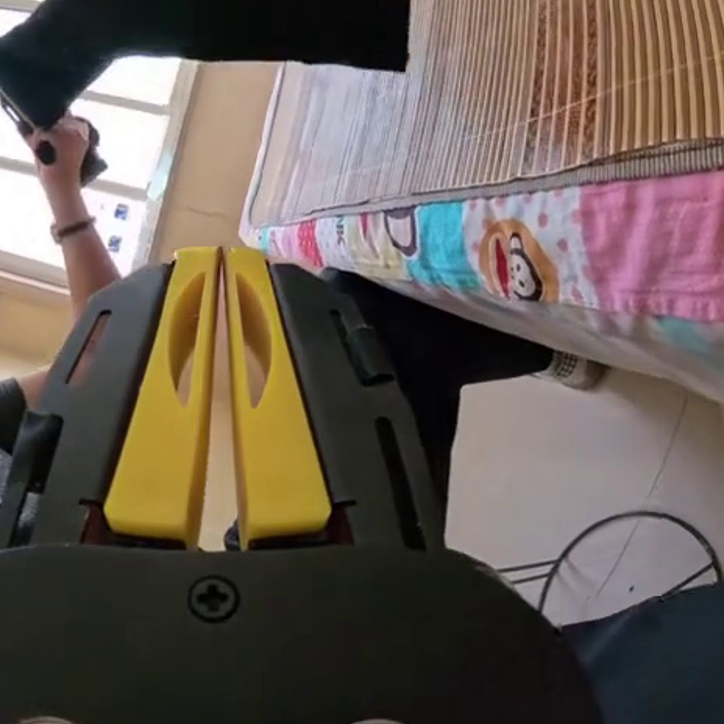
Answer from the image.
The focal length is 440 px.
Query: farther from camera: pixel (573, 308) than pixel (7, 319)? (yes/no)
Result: No
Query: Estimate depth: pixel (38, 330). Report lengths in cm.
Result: 150 centimetres
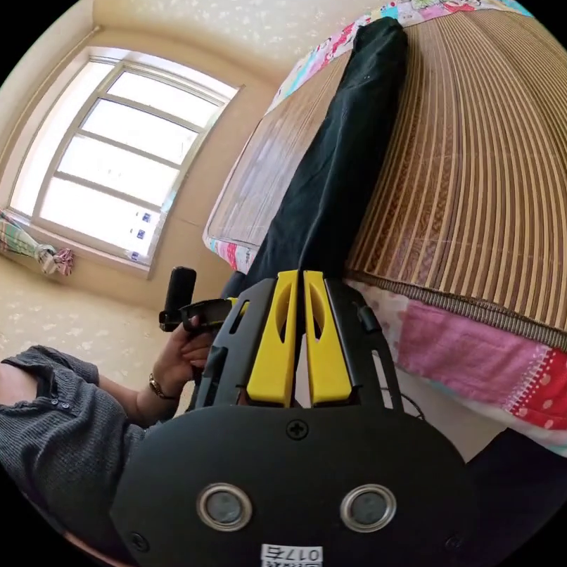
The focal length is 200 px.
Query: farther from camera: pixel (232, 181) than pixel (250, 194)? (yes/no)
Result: Yes
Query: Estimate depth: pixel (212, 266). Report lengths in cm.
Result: 165 centimetres
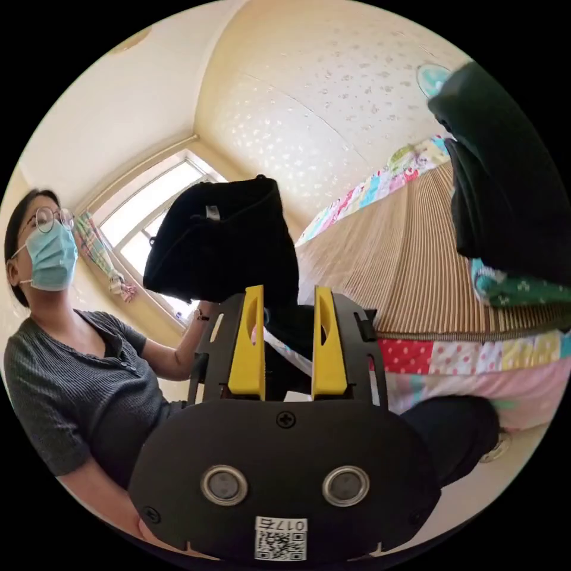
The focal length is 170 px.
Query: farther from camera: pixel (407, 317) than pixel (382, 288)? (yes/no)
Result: No
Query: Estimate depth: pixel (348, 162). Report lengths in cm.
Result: 119 centimetres
